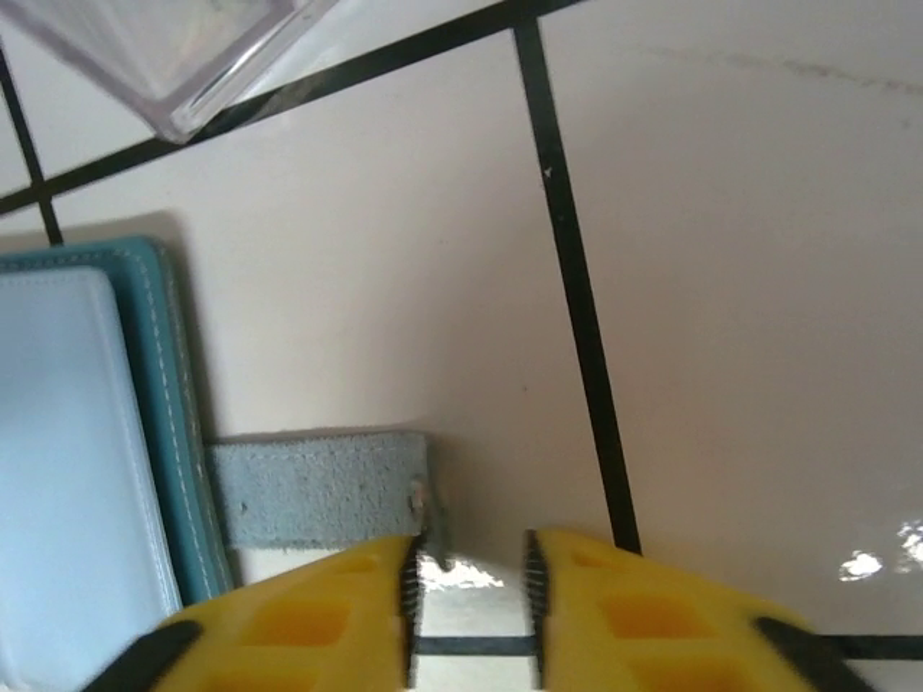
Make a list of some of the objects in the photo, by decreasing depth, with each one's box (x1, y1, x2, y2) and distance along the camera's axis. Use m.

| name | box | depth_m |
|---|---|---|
| teal wallet | [0, 238, 232, 606] | 0.102 |
| clear plastic container | [0, 0, 337, 143] | 0.098 |

